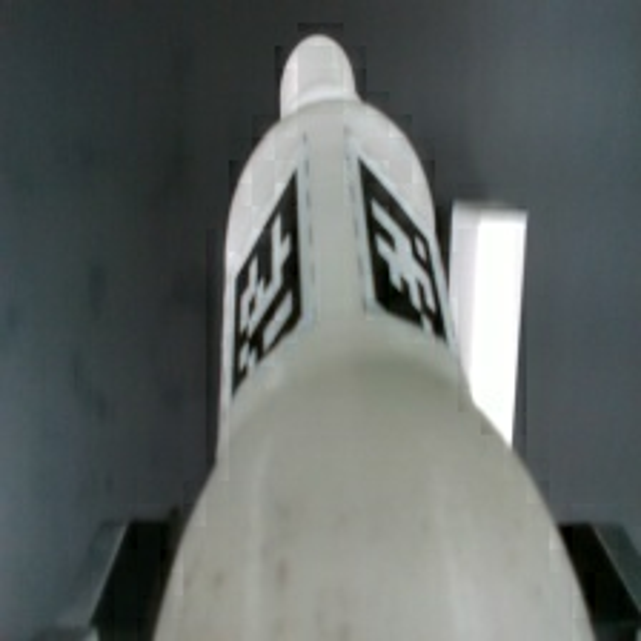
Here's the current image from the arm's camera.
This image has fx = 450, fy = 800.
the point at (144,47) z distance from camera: 8 inches.
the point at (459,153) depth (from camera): 9 inches.
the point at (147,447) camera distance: 9 inches.
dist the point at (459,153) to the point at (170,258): 6 inches.
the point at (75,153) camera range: 8 inches.
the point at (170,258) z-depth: 8 inches.
